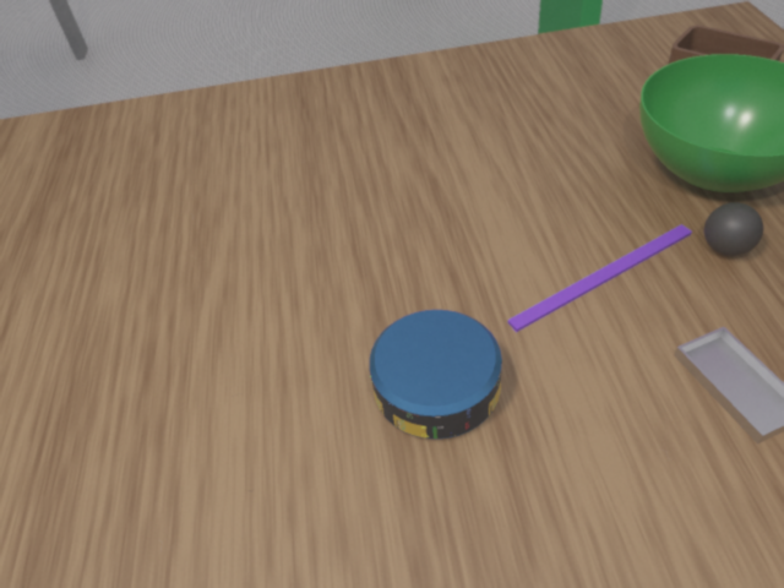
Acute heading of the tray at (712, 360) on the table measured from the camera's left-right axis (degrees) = 67
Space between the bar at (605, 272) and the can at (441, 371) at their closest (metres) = 0.031
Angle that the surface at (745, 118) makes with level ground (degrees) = 48
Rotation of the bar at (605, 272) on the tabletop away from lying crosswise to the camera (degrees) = 31
